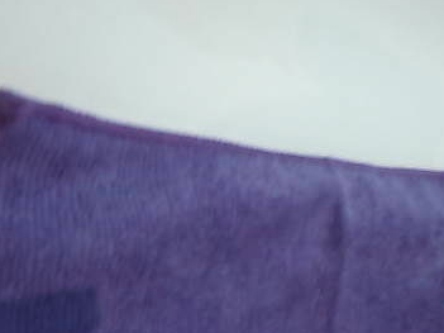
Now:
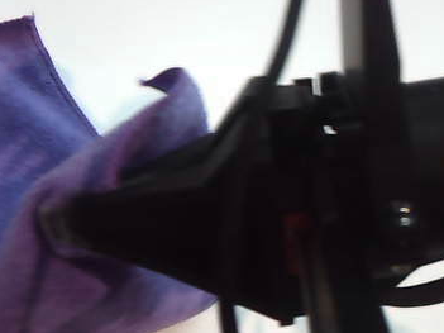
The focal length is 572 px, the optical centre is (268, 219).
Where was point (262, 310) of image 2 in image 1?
moved
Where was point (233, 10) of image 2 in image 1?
out of view
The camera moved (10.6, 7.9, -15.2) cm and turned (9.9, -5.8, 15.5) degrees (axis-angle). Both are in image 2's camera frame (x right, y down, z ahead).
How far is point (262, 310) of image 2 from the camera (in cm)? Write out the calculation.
Same point in image 1: it moved, so can't triangulate
Estimated depth: about 16.6 cm
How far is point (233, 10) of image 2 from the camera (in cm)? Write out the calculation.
Same point in image 1: out of view, so can't triangulate
Estimated depth: about 45.0 cm
